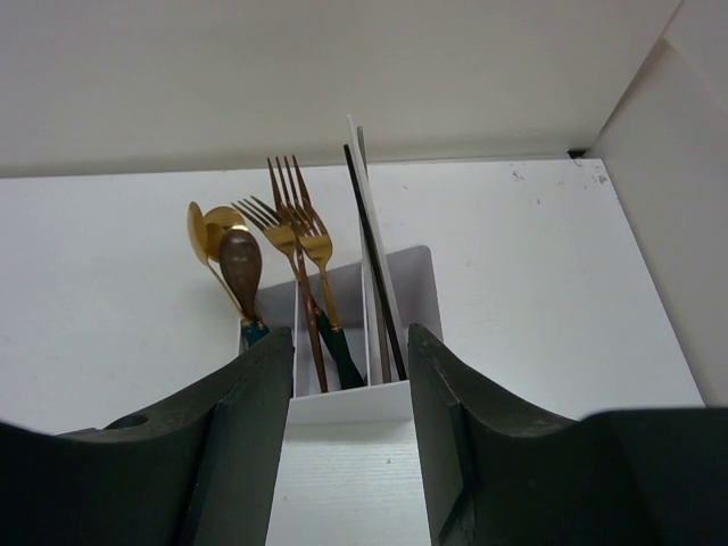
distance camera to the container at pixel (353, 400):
31 cm
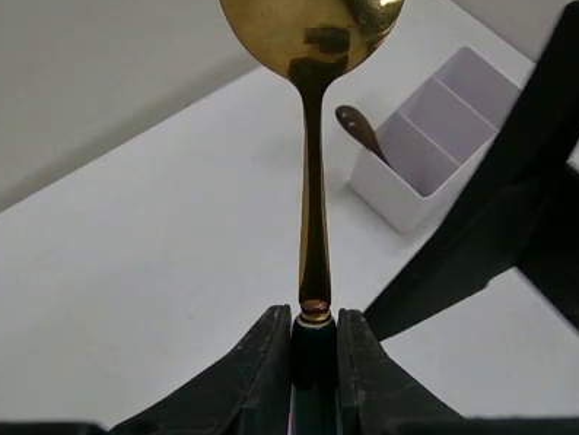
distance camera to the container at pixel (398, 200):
60 cm
